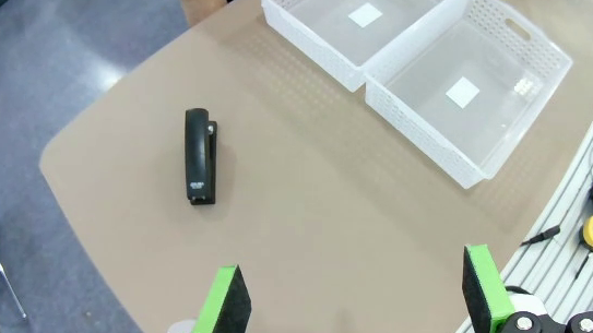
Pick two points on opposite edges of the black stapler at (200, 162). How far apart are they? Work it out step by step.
True span ≈ 12.0 cm
Edge pixels: (200, 108), (200, 203)
Span in the image = 203 − 108 = 95 px
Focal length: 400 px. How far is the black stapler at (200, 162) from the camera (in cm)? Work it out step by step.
Distance from the camera = focal length × true span ÷ span in the image = 400 × 12.0 ÷ 95 = 50.5 cm
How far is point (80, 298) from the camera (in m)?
1.222
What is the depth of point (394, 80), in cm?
58.6
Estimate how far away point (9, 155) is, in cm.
144.3
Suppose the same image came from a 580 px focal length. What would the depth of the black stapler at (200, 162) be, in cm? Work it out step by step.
Distance from the camera = focal length × true span ÷ span in the image = 580 × 12.0 ÷ 95 = 73.3 cm
